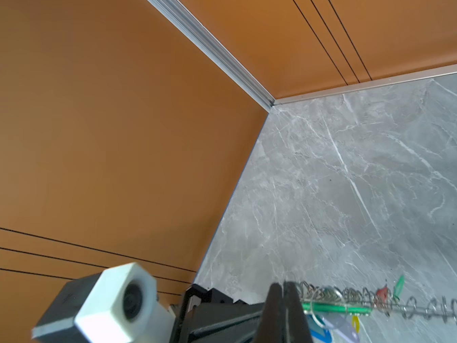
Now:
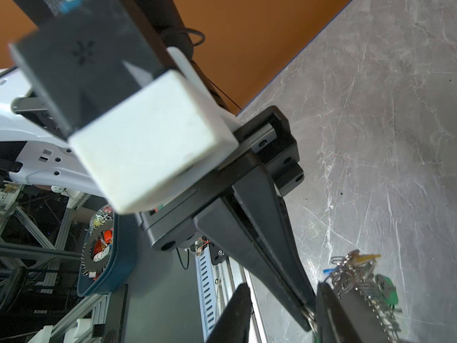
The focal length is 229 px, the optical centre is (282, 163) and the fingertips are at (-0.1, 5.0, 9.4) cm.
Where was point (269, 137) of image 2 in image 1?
[196, 302]
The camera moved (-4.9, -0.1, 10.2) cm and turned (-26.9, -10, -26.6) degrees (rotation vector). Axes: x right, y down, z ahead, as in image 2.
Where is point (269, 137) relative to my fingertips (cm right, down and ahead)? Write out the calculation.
In image 1: (196, 302)
Lens distortion: small, but non-square pixels can throw off triangulation
Depth ≈ 14.1 cm
Right of the camera = (x − centre x) × depth / focal length = (269 − 282) × 14.1 / 229 = -0.8 cm
Down from the camera = (y − centre y) × depth / focal length = (137 − 163) × 14.1 / 229 = -1.6 cm
From the fingertips = (right, down, depth) − fingertips = (-0.8, -1.6, 14.1) − (-0.1, 5.0, 9.4) = (-0.7, -6.6, 4.7) cm
If I closed now, would that point be between the fingertips? no
